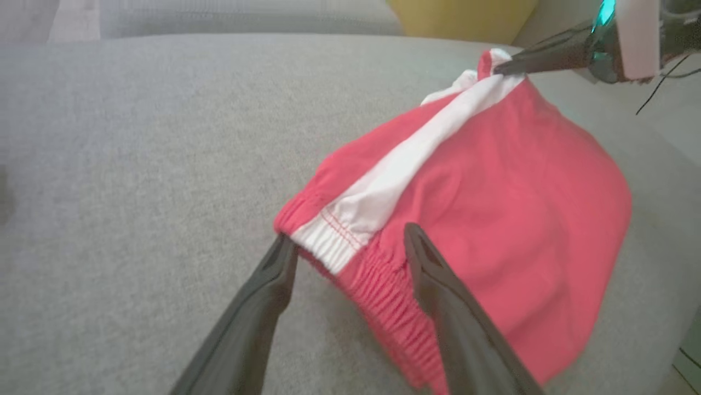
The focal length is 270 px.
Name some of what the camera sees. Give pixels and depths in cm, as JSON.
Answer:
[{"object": "garment", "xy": [520, 193], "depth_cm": 16.2}]

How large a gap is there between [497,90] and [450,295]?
0.216m

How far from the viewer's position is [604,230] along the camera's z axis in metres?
0.162

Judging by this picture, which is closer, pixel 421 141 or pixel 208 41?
pixel 421 141

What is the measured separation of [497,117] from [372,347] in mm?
188

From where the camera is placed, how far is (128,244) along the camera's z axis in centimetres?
12.4

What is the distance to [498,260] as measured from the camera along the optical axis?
0.398ft

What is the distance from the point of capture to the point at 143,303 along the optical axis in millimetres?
112

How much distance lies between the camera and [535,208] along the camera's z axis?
0.153 metres

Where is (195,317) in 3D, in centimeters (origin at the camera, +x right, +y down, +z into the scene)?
(-6.6, 5.5, 11.4)

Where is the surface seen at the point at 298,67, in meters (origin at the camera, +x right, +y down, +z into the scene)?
(-0.048, -0.116, 0.256)

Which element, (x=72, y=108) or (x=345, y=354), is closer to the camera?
(x=345, y=354)

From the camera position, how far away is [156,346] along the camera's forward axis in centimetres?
10.5

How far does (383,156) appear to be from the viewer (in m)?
0.131

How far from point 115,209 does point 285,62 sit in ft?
0.622

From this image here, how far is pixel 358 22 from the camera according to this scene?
528 mm

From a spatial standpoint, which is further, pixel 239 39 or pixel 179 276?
pixel 239 39

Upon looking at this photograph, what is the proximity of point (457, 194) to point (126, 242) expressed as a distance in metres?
0.164
